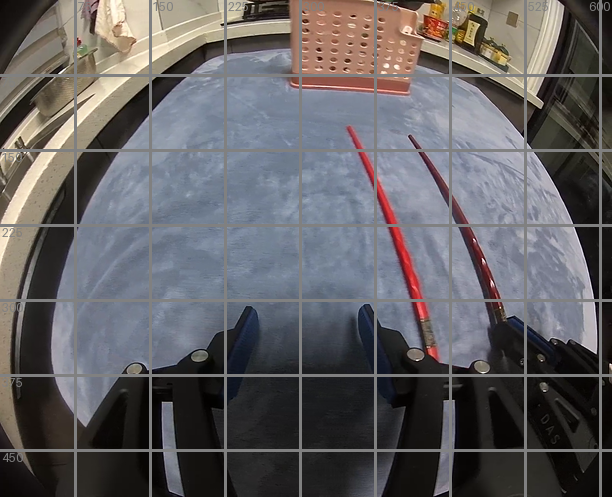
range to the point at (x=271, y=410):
11.3 centimeters.
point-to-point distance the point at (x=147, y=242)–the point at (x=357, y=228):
16.8 centimeters.
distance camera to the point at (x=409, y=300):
14.4 centimeters.
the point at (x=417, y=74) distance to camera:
34.4 centimeters.
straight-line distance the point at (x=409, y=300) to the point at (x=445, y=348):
4.3 centimeters.
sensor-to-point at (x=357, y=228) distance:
16.9 centimeters.
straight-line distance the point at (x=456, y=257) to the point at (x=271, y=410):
16.9 centimeters.
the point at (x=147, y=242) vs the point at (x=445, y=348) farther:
The point at (x=147, y=242).
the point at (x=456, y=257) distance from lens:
15.8 centimeters.
